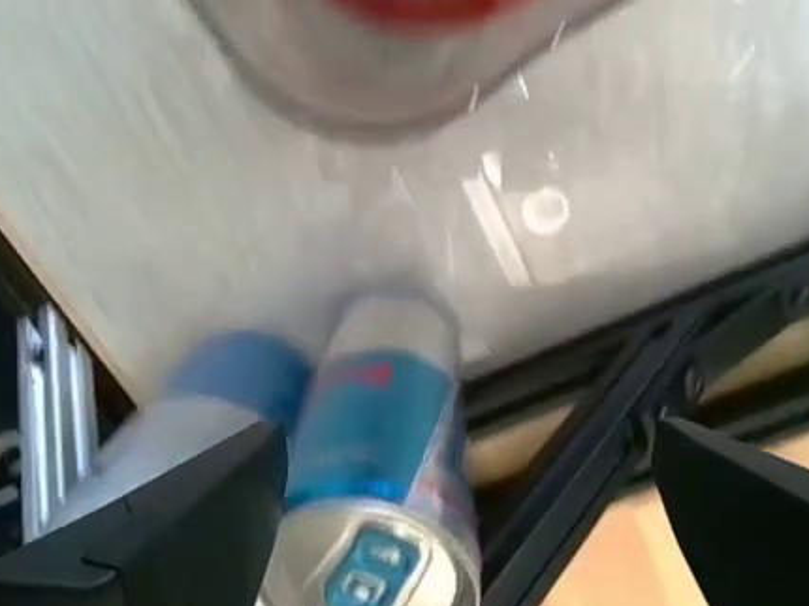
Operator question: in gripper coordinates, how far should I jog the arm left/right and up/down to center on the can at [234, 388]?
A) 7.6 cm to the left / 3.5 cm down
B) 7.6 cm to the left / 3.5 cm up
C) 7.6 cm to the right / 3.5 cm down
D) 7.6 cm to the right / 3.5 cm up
A
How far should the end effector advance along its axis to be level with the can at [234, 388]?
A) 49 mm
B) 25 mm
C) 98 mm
C
